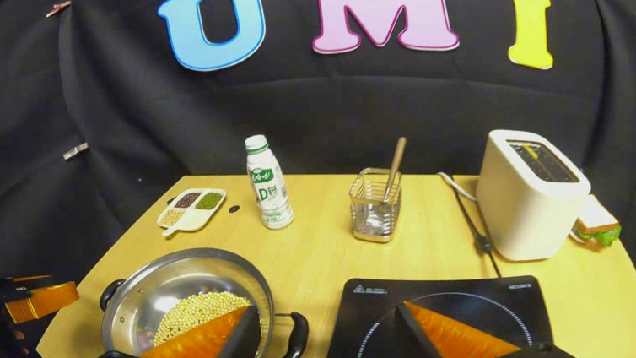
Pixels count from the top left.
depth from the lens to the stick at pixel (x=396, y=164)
48.0 cm.
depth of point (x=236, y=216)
59.0 cm.
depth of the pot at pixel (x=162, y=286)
34.7 cm.
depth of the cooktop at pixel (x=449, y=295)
28.3 cm.
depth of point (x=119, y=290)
29.4 cm.
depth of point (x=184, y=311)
32.7 cm.
